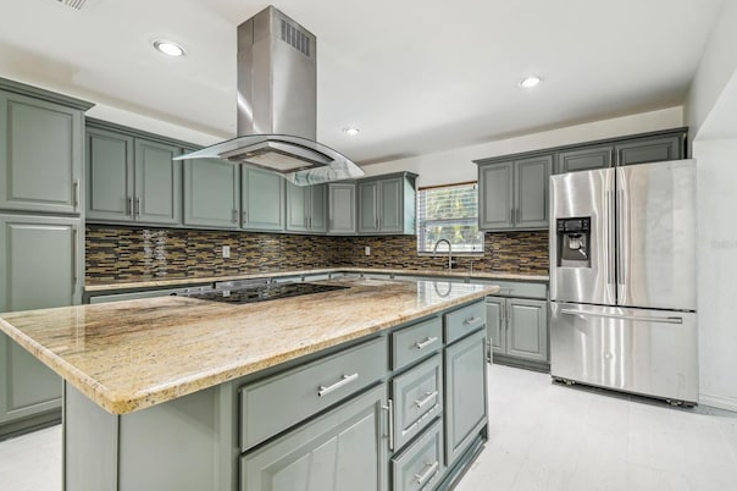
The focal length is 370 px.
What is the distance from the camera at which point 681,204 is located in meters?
2.71

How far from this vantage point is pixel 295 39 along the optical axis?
6.77 ft

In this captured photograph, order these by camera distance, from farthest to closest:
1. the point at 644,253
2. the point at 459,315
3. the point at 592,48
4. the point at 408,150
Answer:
the point at 408,150 → the point at 644,253 → the point at 592,48 → the point at 459,315

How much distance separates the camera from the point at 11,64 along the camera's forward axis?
247cm

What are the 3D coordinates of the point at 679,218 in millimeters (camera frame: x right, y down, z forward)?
(2255, -200, 2723)

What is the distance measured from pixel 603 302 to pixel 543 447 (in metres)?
1.37

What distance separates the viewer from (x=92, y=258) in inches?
126

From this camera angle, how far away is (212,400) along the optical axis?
0.88m

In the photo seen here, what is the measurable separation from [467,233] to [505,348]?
5.05 ft

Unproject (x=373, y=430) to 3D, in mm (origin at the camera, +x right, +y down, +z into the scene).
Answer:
(19, 669, 1342)

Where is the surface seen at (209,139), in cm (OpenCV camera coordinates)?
(-180, -119, 414)

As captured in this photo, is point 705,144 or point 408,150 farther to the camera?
point 408,150

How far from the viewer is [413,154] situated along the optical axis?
201 inches

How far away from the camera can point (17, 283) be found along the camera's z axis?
2.32 m

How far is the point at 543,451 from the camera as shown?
218cm

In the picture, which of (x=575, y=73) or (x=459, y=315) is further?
(x=575, y=73)

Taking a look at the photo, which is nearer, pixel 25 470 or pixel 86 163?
pixel 25 470

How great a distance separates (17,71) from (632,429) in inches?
191

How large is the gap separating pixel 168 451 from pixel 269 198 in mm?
3651

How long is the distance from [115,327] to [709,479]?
9.31 ft

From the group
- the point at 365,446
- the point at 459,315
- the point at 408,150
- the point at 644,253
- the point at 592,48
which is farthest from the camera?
the point at 408,150

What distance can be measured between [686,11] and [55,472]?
4262mm

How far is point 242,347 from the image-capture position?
39.0 inches
